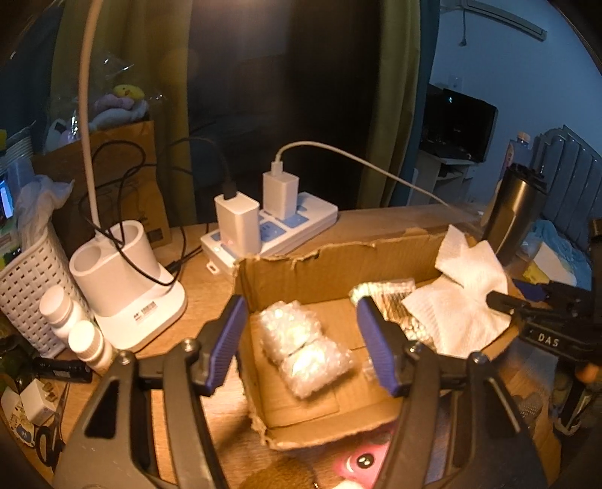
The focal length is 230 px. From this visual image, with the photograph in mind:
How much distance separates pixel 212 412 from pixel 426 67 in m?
1.163

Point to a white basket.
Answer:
(30,285)

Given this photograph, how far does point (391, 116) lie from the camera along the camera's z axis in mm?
686

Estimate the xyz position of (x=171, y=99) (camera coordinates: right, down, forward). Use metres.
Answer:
(-0.186, -0.210, 0.249)

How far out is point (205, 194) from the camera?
49.4 cm

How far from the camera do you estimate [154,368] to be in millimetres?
63

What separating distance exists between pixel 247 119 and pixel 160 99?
1.090ft

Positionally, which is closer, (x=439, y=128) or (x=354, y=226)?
(x=354, y=226)

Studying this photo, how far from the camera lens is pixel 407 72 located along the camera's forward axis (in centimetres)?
61.2

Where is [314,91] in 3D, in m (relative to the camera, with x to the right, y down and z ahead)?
(0.047, -0.467, 0.597)

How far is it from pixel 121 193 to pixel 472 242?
418 mm

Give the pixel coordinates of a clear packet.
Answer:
(391, 297)

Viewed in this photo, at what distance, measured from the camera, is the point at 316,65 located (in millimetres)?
545

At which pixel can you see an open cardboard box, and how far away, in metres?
[297, 267], 0.187 metres

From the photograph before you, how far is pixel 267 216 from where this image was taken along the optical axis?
305 millimetres

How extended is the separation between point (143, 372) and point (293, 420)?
123mm

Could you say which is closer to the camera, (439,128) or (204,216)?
(204,216)

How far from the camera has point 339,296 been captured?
220 millimetres

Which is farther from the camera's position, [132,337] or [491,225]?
[491,225]

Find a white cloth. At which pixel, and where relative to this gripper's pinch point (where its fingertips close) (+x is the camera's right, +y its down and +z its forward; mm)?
(466, 301), offset (170, 24, 53)

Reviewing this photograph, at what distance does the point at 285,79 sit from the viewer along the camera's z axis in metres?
0.530
